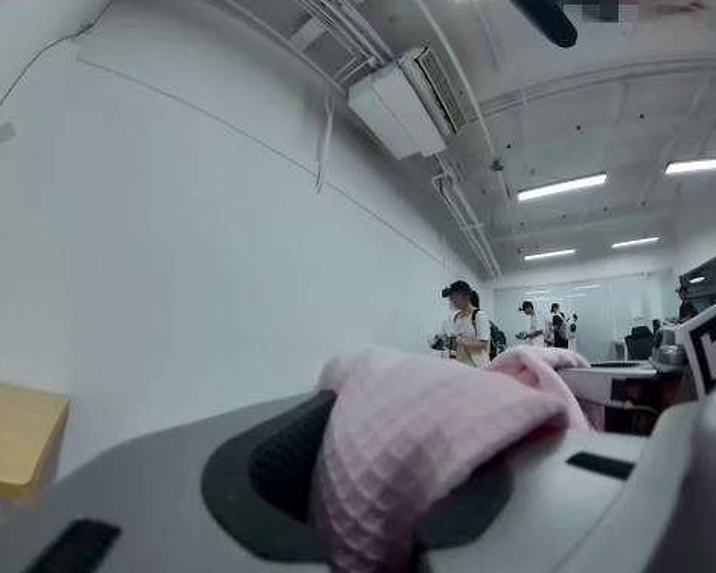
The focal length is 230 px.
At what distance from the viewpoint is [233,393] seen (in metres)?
0.913

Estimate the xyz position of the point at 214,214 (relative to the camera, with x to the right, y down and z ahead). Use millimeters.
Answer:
(-646, -326, 898)

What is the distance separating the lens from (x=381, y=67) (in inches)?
49.54

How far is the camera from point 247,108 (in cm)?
100.1

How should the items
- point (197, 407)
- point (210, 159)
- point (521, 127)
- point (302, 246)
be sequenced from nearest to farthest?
point (197, 407) → point (210, 159) → point (302, 246) → point (521, 127)

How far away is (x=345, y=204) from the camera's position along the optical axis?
1.578m

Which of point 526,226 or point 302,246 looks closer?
point 302,246

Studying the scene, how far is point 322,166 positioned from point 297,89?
63.6cm

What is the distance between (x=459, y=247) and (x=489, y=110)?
228.4cm

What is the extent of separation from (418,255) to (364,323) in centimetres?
114.2

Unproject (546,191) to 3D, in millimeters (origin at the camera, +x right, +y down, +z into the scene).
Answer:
(2226, -1103, 2177)

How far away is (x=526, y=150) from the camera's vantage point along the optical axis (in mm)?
2306

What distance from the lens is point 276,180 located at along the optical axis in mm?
1157

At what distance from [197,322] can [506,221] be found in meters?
4.942

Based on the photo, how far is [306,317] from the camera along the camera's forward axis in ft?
4.154

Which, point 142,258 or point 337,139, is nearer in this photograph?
point 142,258

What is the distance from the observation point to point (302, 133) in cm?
130.4
